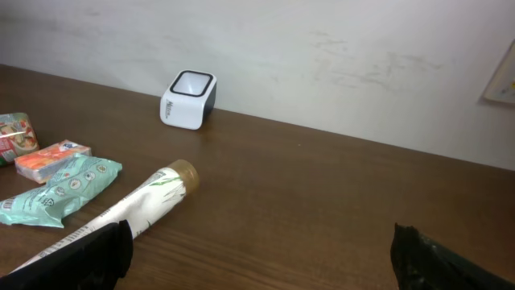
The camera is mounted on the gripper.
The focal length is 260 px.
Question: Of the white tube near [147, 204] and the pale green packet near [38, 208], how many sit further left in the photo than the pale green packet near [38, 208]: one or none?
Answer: None

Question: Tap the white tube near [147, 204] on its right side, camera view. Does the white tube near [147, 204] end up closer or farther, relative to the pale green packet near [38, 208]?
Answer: Closer

